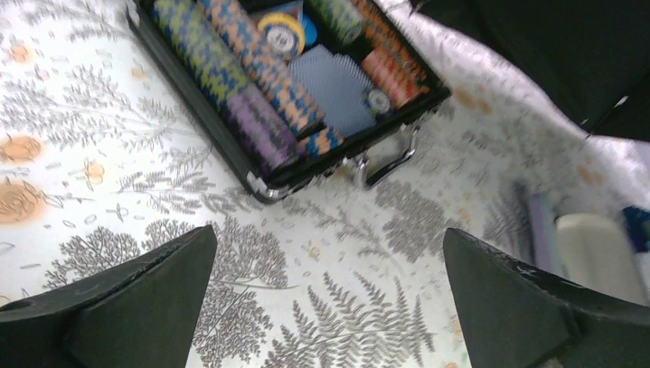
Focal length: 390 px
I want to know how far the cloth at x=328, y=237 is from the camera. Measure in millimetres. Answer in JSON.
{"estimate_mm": 339}

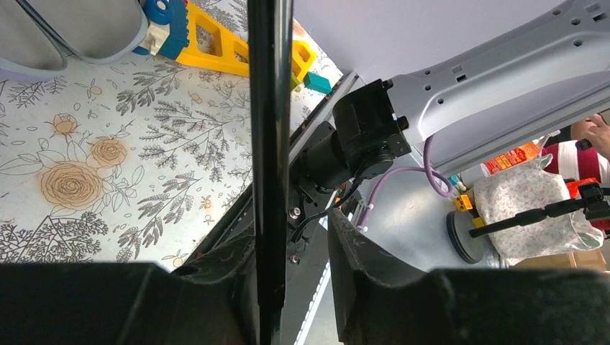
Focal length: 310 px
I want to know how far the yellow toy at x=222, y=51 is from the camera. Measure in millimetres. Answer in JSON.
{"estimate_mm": 390}

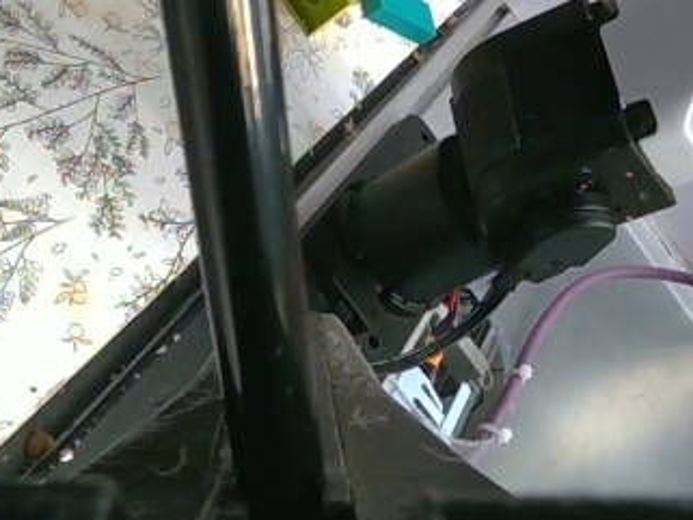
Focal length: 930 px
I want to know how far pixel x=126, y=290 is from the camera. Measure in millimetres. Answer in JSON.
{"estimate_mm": 338}

